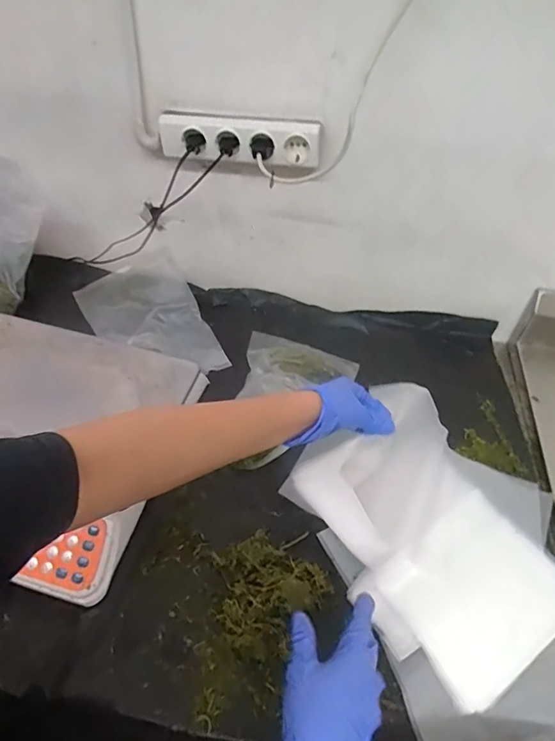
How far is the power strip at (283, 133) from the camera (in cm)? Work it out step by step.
Endpoints: (159, 134), (320, 146)
Actual span ≈ 24.2 cm
Span in the image = √((320 - 159)² + (146 - 134)²) = 161 px
Focal length ≈ 480 px
Distance from the camera = focal length · actual span / span in the image = 480 · 24.2 / 161 = 72.1 cm
